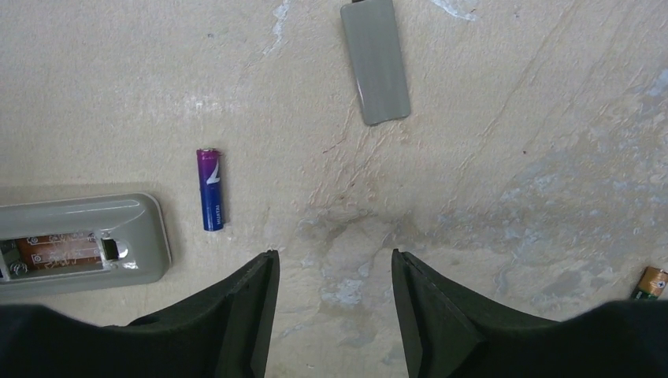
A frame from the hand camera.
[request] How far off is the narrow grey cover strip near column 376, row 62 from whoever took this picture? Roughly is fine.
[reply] The narrow grey cover strip near column 376, row 62 sits about 0.16 m away.
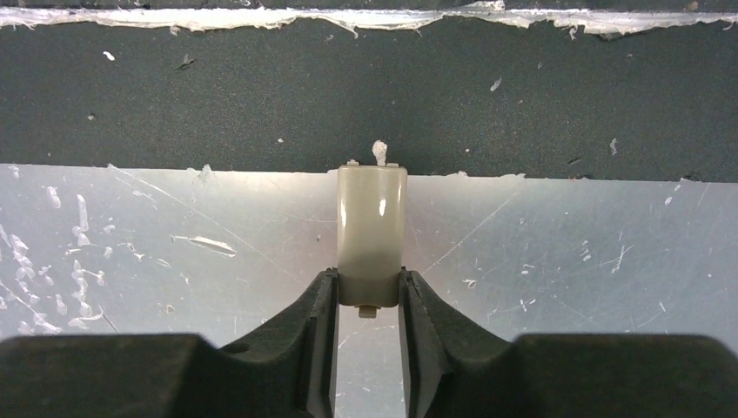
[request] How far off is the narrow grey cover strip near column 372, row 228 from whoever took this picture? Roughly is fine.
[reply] The narrow grey cover strip near column 372, row 228 sits about 0.13 m away.
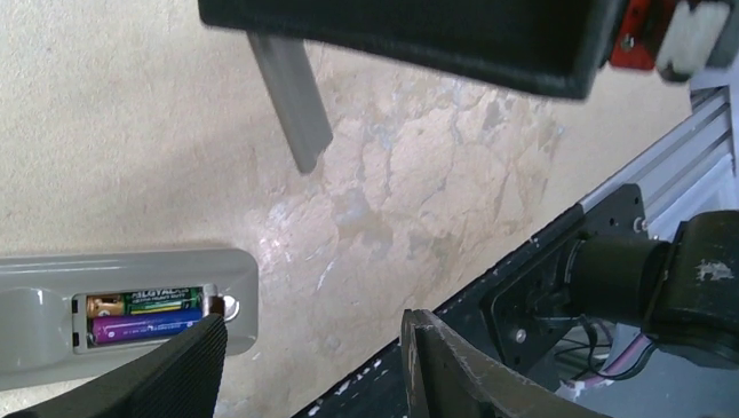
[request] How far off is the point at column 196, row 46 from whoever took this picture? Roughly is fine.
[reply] The point at column 196, row 46 sits about 0.22 m away.
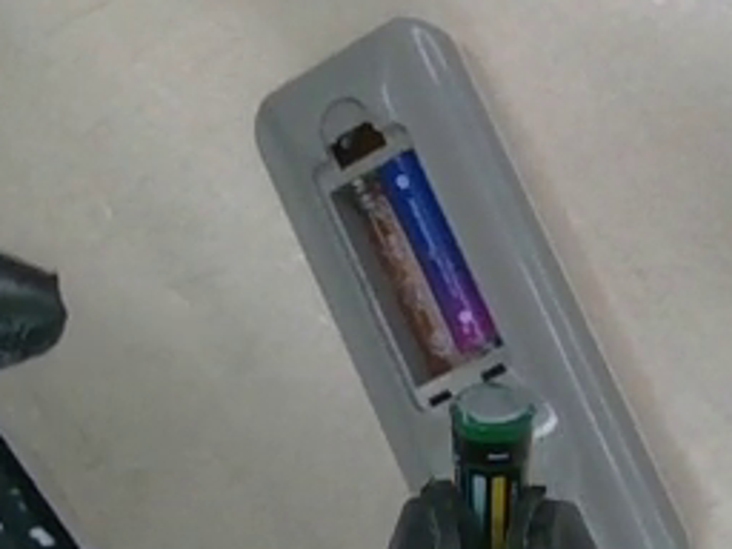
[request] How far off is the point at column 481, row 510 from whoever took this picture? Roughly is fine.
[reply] The point at column 481, row 510 sits about 0.13 m away.
